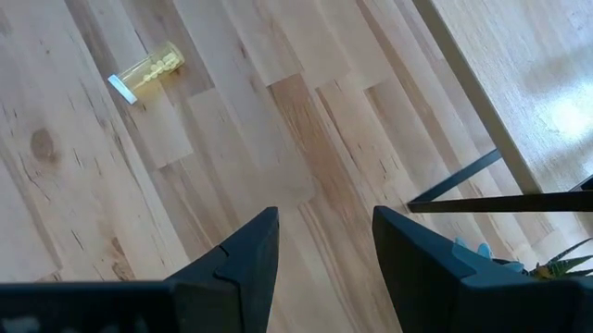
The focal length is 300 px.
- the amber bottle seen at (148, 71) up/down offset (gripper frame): up: 42 millimeters
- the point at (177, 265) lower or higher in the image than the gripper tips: lower
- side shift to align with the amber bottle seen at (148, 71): left: 153 millimeters
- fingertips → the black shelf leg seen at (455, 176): 258 millimeters
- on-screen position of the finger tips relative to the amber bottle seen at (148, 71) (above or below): below
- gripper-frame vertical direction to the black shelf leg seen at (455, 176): down
